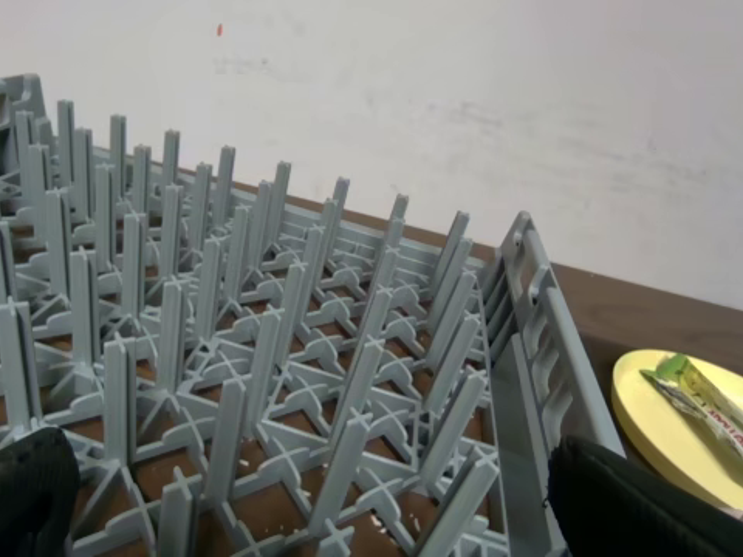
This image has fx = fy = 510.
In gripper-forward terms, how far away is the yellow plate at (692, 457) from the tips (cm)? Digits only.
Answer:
19.4
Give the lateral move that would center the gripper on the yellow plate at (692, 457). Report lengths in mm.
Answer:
right 271
